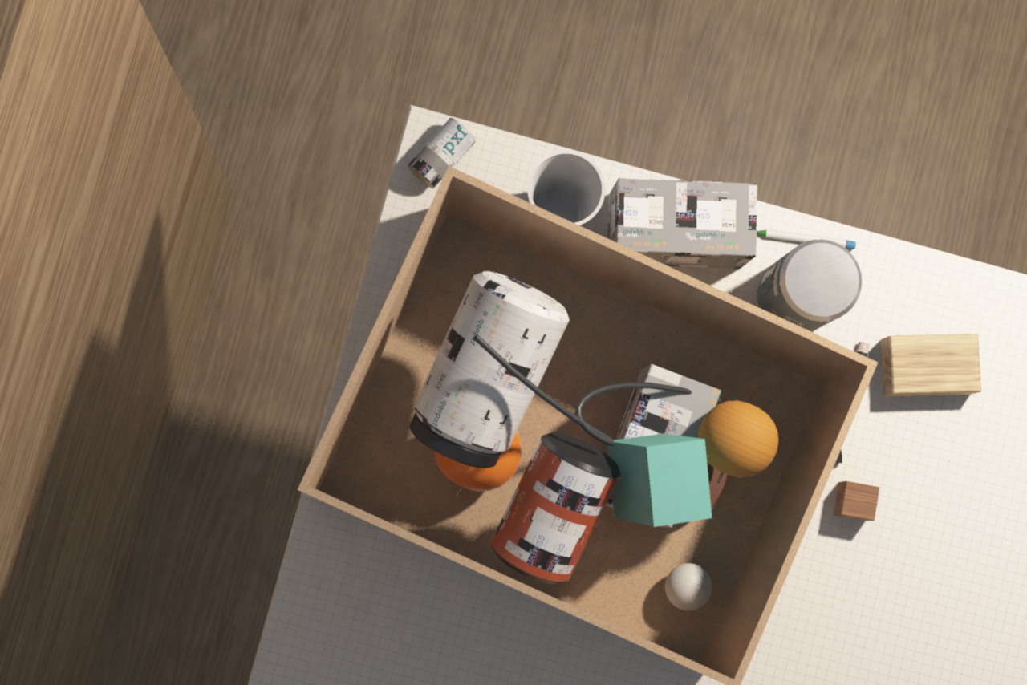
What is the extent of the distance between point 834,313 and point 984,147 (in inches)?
44.42

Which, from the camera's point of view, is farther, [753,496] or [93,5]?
[753,496]

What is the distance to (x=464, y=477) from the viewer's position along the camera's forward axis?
5.135 ft

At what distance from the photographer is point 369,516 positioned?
4.772 feet

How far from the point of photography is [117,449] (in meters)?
2.113

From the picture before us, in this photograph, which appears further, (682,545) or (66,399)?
(66,399)

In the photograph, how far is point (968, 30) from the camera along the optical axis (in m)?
2.597

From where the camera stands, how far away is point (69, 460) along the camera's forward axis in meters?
1.845

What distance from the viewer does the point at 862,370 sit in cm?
150.8

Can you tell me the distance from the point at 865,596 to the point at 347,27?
126.6 cm

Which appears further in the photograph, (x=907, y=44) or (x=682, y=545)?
(x=907, y=44)

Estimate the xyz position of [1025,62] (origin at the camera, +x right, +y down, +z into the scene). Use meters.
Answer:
(0.755, -0.412, 2.598)

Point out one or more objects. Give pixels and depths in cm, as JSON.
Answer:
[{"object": "battery", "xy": [441, 152], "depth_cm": 163.2}, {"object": "can", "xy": [811, 284], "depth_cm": 156.1}]

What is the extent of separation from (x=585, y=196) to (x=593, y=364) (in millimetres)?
158

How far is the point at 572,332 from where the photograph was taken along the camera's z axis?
1.651 meters

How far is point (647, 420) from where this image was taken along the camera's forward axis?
1542 mm

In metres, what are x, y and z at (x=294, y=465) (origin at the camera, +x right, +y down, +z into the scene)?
(-0.306, 0.172, 2.466)

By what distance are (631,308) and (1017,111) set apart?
116.5 centimetres
